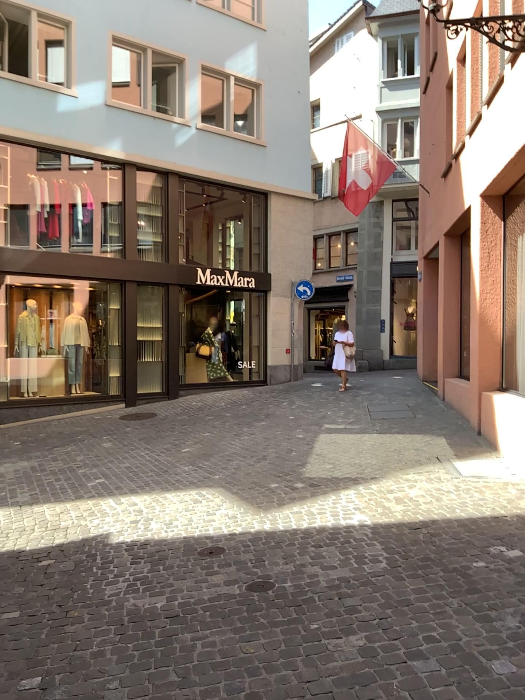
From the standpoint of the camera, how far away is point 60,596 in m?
3.60

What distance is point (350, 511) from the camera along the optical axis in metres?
4.86

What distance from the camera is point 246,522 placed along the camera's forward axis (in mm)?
4828

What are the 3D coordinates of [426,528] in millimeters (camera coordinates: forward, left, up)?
(4324, -1208, -1333)

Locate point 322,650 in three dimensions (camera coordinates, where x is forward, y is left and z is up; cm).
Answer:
(272, -28, -141)

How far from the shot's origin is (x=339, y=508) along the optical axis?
4945 mm

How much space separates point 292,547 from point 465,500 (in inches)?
66.3

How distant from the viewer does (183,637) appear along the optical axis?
9.73 ft

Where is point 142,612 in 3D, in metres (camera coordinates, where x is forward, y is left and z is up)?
(3.29, 0.68, -1.49)

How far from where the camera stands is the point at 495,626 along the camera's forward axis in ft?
9.37

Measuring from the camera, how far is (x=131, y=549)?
4348 millimetres

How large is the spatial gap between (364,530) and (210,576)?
128 centimetres

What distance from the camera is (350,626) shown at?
9.66 ft

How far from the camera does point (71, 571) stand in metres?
4.00
